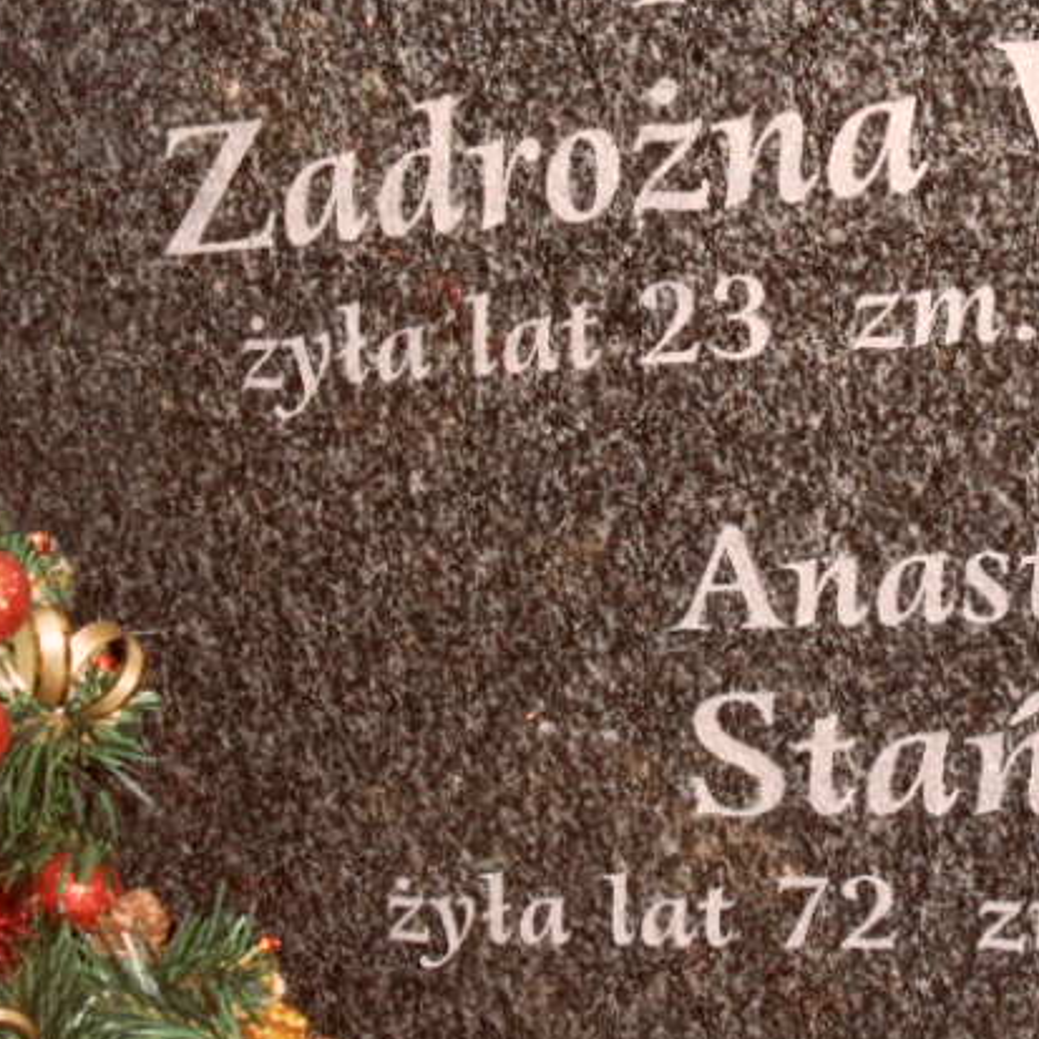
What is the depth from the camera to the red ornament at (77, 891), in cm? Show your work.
Edges: (37, 880), (116, 903)
True size parallel to the image plane ≈ 2.5 cm
Size in the image = √((116 − 37)² + (903 − 880)²) = 82 px
Focal length ≈ 3720 px
Depth = focal length × true size ÷ size in the image = 3720 × 2.5 ÷ 82 = 113.4 cm
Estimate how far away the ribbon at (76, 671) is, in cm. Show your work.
Edges: (6, 649), (146, 684)
True size parallel to the image plane ≈ 4.3 cm
Size in the image = √((146 − 6)² + (684 − 649)²) = 144 px
Depth = focal length × true size ÷ size in the image = 3720 × 4.3 ÷ 144 = 111.1 cm
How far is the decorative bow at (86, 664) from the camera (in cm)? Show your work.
Edges: (9, 649), (145, 683)
True size parallel to the image plane ≈ 4.2 cm
Size in the image = √((145 − 9)² + (683 − 649)²) = 140 px
Depth = focal length × true size ÷ size in the image = 3720 × 4.2 ÷ 140 = 111.6 cm
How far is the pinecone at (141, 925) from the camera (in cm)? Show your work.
Edges: (99, 922), (174, 922)
True size parallel to the image plane ≈ 2.3 cm
Size in the image = 174 − 99 = 75 px
Depth = focal length × true size ÷ size in the image = 3720 × 2.3 ÷ 75 = 114.1 cm
